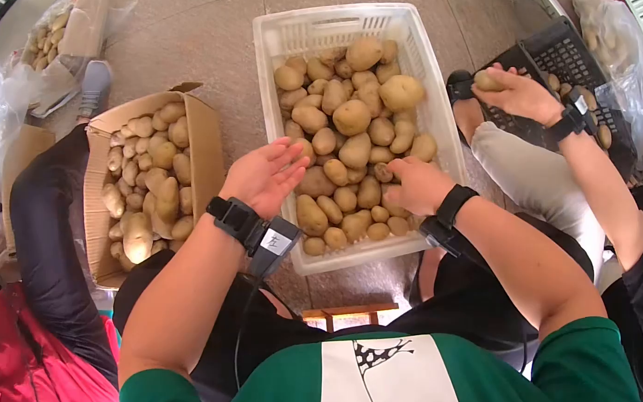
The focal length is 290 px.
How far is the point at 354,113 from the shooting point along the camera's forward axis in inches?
19.67

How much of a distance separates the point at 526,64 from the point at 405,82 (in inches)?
12.02

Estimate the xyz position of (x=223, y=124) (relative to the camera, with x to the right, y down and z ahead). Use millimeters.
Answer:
(-254, -204, 698)

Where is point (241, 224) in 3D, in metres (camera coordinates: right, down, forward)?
(-0.084, 0.023, 0.289)

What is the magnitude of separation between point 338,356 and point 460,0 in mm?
1120

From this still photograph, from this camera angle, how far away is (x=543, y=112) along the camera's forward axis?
272mm

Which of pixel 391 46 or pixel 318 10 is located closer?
pixel 318 10

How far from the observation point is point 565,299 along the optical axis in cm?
19.8

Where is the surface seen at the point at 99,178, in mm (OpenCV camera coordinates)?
(-544, -76, 544)

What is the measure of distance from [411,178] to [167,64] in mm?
774

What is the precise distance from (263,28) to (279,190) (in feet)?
1.075

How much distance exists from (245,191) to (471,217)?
265 millimetres

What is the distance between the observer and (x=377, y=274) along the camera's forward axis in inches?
27.61

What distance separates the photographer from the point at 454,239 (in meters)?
0.343

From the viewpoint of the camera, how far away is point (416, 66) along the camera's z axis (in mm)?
519

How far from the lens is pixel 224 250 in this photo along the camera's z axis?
281 millimetres

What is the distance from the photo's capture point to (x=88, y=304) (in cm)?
39.4

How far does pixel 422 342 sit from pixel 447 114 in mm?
370

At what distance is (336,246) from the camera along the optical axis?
48.4 centimetres
